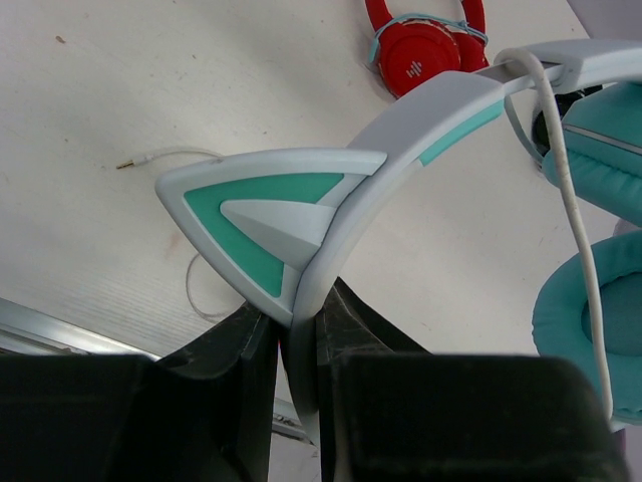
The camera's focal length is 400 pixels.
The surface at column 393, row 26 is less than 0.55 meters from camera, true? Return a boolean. True
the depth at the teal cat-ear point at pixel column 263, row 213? 0.092 meters.
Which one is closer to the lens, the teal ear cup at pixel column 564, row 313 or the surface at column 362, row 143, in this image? The surface at column 362, row 143.
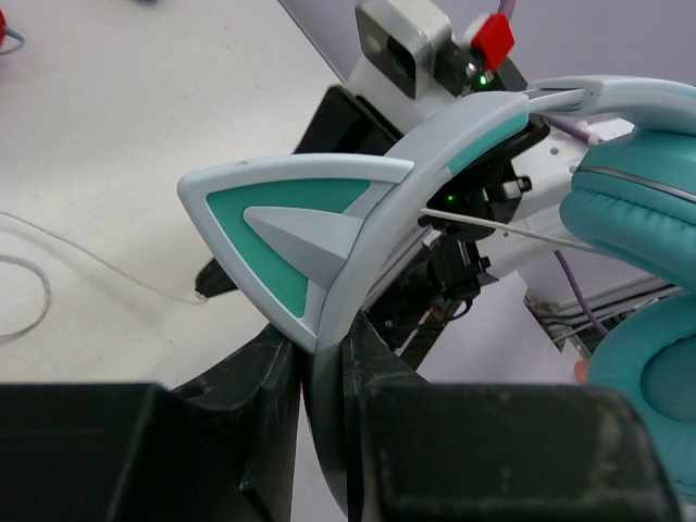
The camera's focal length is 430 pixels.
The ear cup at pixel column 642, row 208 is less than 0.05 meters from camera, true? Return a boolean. False
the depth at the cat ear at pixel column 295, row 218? 0.094 meters.
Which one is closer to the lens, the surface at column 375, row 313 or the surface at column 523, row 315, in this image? The surface at column 375, row 313.
